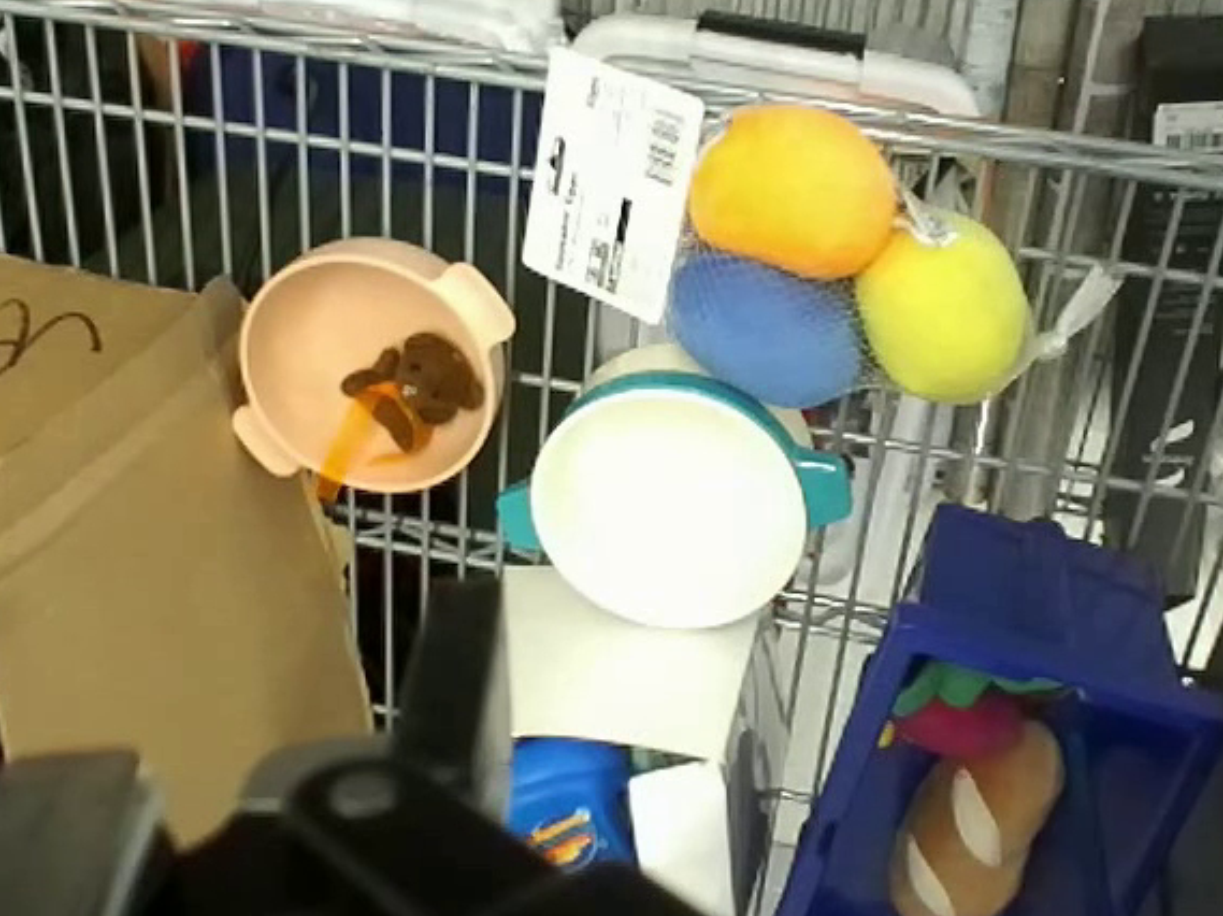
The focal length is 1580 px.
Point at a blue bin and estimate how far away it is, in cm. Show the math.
Location: (1041, 607)
Edge pixels: (849, 719), (1166, 856)
Apparent size = √((1166 - 849)² + (856 - 719)²) = 345 px
True size ≈ 13.4 cm
Distance = focal length · true size / apparent size = 1580 · 13.4 / 345 = 61.4 cm
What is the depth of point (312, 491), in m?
0.829
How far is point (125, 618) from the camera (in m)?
0.677
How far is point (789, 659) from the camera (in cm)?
81.7
